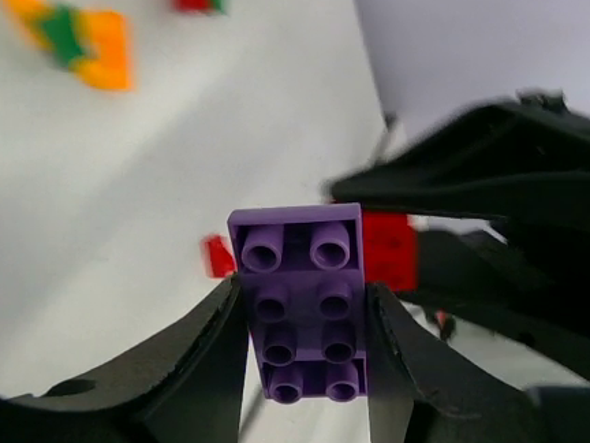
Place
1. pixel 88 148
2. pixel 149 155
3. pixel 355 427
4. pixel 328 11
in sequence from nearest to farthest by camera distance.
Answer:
pixel 88 148
pixel 149 155
pixel 328 11
pixel 355 427

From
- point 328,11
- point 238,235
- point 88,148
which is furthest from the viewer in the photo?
point 328,11

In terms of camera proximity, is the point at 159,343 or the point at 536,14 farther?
the point at 536,14

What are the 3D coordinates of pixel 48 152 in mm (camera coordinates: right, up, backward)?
(-138, 39, -307)

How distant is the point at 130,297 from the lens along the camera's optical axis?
359 mm

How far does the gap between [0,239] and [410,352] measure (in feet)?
0.85

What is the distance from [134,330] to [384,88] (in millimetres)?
589

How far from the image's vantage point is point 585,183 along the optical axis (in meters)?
0.15

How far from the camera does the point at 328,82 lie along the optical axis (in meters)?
0.63

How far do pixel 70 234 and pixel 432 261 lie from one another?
8.40 inches

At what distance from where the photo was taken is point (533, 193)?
165 millimetres

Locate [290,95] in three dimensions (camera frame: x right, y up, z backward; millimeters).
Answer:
(-4, 129, -548)

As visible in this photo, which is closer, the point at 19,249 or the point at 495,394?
the point at 495,394

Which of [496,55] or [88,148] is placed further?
[496,55]

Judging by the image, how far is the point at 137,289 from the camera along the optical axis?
0.36 meters

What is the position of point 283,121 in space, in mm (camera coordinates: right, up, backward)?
(-11, 100, -537)

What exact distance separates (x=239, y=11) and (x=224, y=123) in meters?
0.10

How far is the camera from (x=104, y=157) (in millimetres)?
341

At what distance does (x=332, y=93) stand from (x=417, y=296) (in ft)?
1.55

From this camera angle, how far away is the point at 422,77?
784 mm

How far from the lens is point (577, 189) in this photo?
156 mm

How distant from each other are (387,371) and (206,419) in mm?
33

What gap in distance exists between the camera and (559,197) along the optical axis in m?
0.16
